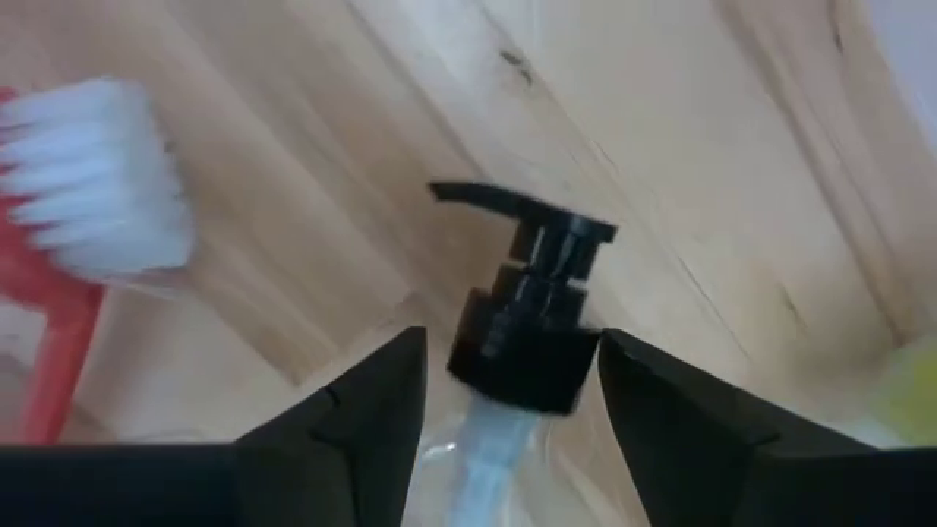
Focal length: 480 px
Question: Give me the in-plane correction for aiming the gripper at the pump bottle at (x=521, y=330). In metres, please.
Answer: right: 0.001 meters, then up: 0.006 meters

